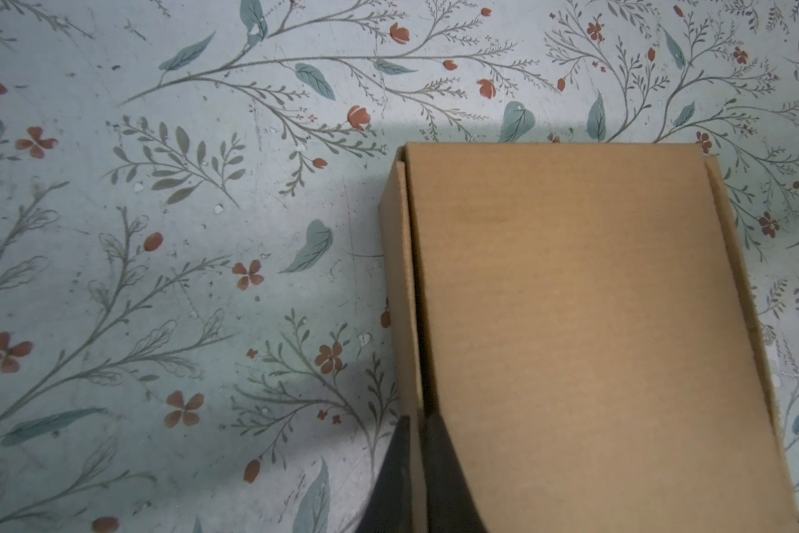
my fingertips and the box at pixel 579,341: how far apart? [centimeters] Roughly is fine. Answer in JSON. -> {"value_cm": 6}
